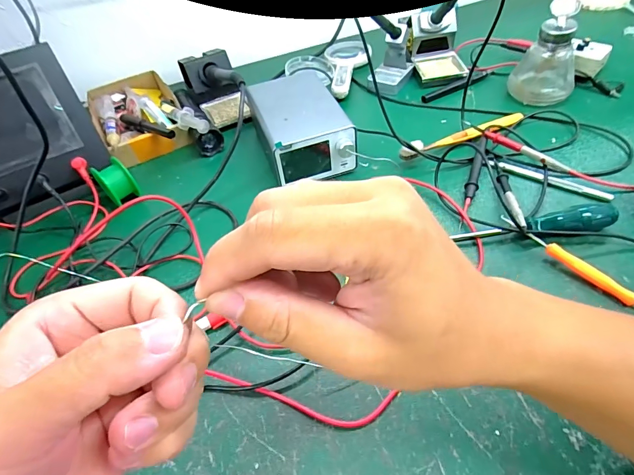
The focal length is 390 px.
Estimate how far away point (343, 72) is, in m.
0.627
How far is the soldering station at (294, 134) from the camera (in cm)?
49.1
